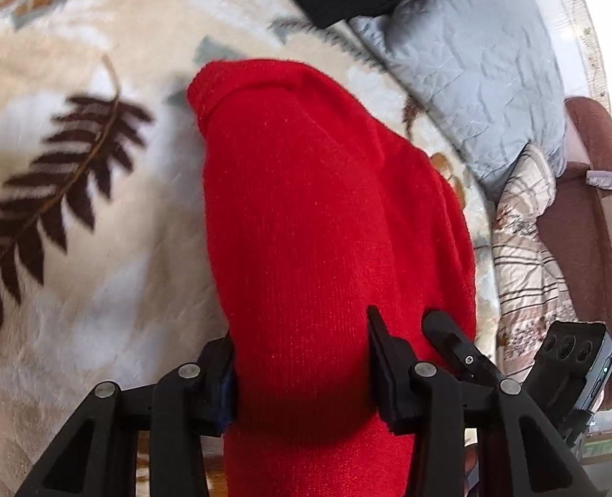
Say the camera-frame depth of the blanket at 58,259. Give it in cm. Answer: 10.2 cm
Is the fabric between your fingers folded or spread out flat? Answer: Folded over
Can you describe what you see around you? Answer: A piece of red cloth is between my two black gripper fingers, above a cream blanket with a dark leaf pattern. Towards the upper right there is a pale grey quilted cushion, a striped cushion and some brown furniture.
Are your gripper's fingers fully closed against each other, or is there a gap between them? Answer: There's a gap, with red cloth between them
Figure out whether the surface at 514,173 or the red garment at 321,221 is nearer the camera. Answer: The red garment at 321,221
